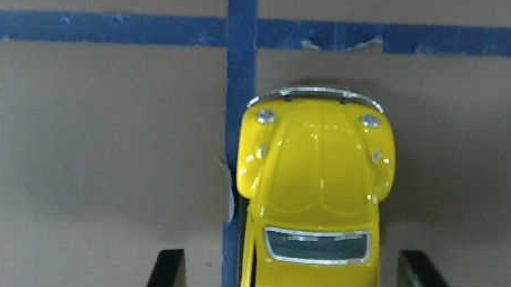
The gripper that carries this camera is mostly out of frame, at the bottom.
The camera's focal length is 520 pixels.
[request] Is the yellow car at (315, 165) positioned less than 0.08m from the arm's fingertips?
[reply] Yes
